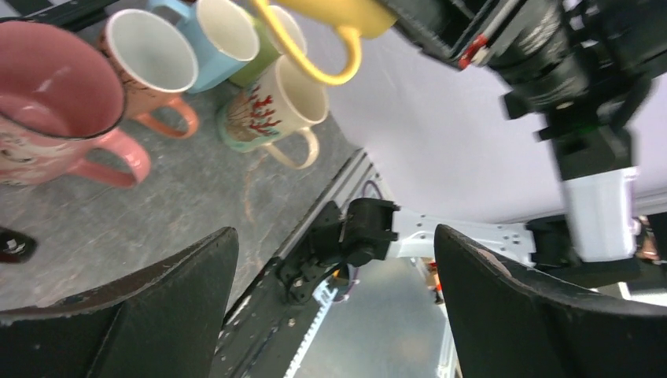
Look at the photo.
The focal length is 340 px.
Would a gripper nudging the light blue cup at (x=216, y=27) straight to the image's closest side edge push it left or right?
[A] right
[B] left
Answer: B
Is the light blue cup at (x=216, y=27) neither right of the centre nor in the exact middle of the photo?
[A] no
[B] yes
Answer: B
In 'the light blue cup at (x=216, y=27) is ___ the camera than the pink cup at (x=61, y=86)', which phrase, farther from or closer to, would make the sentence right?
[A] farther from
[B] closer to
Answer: A
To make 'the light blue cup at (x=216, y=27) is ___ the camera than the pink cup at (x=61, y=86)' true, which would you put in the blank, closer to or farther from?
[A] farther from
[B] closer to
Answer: A
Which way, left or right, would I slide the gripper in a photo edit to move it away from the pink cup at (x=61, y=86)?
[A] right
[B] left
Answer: A
